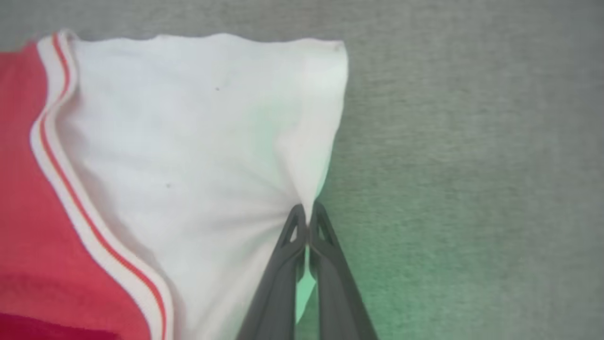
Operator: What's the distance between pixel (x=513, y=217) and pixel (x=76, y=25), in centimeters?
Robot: 28.8 centimeters
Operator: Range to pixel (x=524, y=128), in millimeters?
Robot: 124 millimeters
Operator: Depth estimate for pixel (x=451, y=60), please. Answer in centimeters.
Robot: 12.6 centimeters
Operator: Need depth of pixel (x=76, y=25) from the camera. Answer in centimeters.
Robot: 14.3 centimeters
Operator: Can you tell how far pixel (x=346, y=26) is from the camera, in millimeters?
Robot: 129 millimeters
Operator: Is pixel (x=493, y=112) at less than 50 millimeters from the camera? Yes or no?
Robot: No
